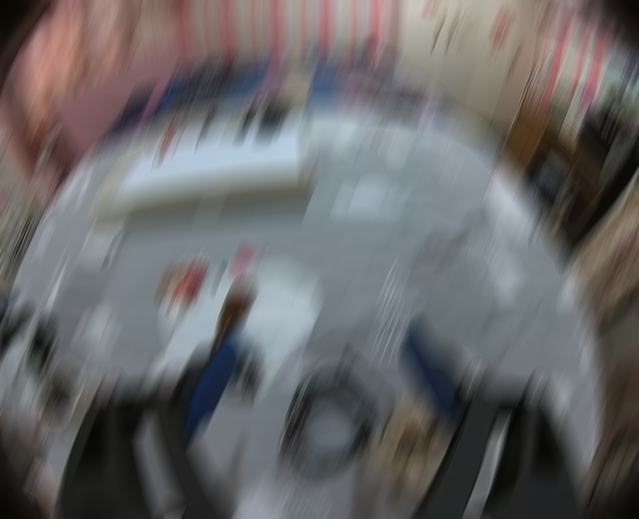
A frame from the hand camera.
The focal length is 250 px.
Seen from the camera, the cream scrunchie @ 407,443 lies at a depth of 12.9 centimetres.
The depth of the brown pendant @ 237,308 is 19.4 centimetres.
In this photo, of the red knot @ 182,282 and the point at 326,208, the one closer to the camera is the red knot @ 182,282.
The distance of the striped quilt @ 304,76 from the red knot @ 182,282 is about 159.9 centimetres.
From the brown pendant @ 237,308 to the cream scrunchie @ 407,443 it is 17.1 centimetres.
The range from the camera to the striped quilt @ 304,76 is 124.7 centimetres.
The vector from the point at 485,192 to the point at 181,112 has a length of 141.2 centimetres.
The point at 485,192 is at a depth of 29.4 centimetres.
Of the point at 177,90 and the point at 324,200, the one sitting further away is the point at 177,90.
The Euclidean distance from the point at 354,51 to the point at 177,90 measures 191.1 centimetres.
